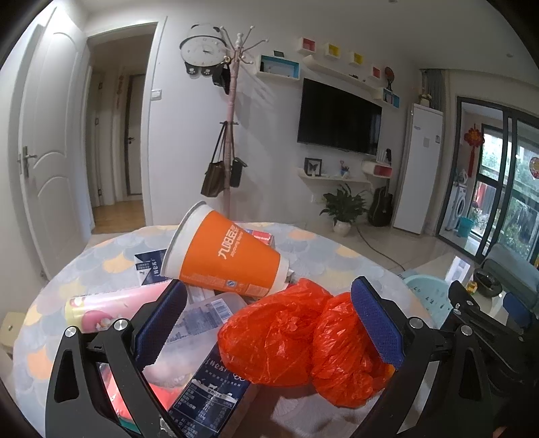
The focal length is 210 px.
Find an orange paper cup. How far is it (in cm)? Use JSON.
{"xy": [226, 256], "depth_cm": 19.4}
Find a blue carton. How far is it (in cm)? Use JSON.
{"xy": [209, 391], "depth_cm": 9.3}
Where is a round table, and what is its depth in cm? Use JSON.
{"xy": [320, 256], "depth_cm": 34.4}
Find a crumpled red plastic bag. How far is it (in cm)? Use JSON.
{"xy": [303, 344], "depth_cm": 12.6}
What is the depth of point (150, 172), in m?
1.485
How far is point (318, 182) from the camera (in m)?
2.052
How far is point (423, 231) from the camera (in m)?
2.460
